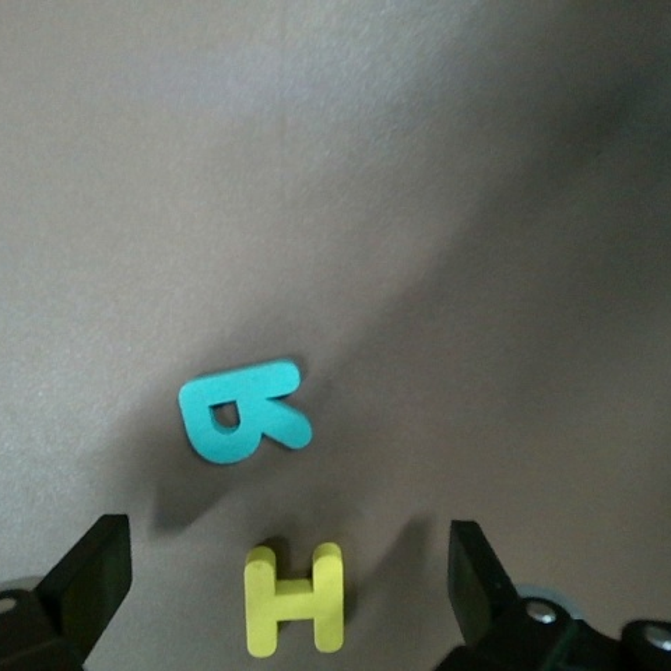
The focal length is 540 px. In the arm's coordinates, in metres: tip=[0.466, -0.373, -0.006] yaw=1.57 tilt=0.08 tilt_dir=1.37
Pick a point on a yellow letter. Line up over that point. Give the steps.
Yellow letter: at (274, 600)
Spot straight below the gripper: (290, 544)
Gap right in the image ≈ -0.005 m
Gap up in the image ≈ -0.014 m
Image right, in the arm's axes = (cos(yaw), sin(yaw)) = (cos(1.57), sin(1.57)) = (0.001, 1.000)
Image up, in the arm's axes = (-sin(yaw), cos(yaw)) = (-1.000, 0.001)
Move = gap right × image right + gap up × image up = -0.005 × (0.001, 1.000) + (-0.014) × (-1.000, 0.001) = (0.014, -0.005) m
New position = tip + move = (0.466, -0.373) + (0.014, -0.005) = (0.480, -0.378) m
Distance to move = √(0.014² + (-0.005)²) = 0.015 m
Lined up to begin with (within 0.02 m)? 0.015 < 0.02, so yes
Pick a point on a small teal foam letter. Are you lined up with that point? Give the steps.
Small teal foam letter: at (253, 387)
Spot straight below the gripper: (290, 544)
Gap right in the image ≈ -0.009 m
Gap up in the image ≈ 0.050 m
Image right, in the arm's axes = (cos(yaw), sin(yaw)) = (cos(1.57), sin(1.57)) = (0.001, 1.000)
Image up, in the arm's axes = (-sin(yaw), cos(yaw)) = (-1.000, 0.001)
Move = gap right × image right + gap up × image up = -0.009 × (0.001, 1.000) + 0.050 × (-1.000, 0.001) = (-0.050, -0.009) m
New position = tip + move = (0.466, -0.373) + (-0.050, -0.009) = (0.416, -0.382) m
Distance to move = √((-0.050)² + (-0.009)²) = 0.051 m
Lined up (within 0.02 m)? 0.051 ≥ 0.02, so no
